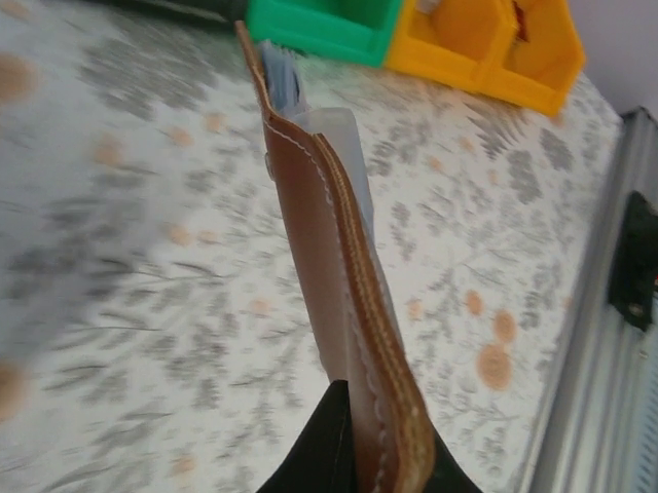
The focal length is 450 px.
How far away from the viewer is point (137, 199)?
0.911 feet

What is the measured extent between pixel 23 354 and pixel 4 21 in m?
0.197

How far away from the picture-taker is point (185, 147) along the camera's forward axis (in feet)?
0.994

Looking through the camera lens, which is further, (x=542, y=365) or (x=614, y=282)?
(x=614, y=282)

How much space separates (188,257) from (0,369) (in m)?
0.105

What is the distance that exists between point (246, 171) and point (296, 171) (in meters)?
0.206

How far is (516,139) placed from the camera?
489 mm

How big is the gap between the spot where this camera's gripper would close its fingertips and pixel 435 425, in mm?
258

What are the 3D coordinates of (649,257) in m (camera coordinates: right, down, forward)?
(0.375, 0.013, 0.490)

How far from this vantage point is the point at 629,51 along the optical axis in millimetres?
642

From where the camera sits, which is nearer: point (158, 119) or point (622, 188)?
point (158, 119)

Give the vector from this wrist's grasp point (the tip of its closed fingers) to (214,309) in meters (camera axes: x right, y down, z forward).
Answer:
(-0.079, 0.004, 0.183)

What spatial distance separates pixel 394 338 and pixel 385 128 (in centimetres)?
34.2

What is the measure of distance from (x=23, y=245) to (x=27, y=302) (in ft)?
0.100

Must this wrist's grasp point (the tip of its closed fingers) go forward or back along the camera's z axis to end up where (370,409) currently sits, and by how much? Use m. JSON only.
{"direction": "back", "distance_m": 0.020}

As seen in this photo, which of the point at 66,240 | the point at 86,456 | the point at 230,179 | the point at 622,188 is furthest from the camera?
the point at 622,188

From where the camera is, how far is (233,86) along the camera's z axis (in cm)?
33.5

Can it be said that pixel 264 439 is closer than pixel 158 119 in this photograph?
Yes

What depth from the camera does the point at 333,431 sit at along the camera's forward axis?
0.069 m

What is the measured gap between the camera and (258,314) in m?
0.289

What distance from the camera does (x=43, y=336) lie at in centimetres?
23.5

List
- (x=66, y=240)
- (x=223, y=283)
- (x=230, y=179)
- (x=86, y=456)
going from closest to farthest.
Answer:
(x=86, y=456) < (x=66, y=240) < (x=223, y=283) < (x=230, y=179)

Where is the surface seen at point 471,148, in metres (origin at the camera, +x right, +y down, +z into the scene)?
(0.146, -0.100, 0.445)

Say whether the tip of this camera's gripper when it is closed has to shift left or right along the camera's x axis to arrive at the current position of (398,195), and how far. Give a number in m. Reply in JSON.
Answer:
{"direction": "right", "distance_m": 0.051}

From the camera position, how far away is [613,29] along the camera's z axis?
634 millimetres

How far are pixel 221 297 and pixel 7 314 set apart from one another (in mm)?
106

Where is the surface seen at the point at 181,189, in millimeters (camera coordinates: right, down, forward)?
(-94, -37, 292)
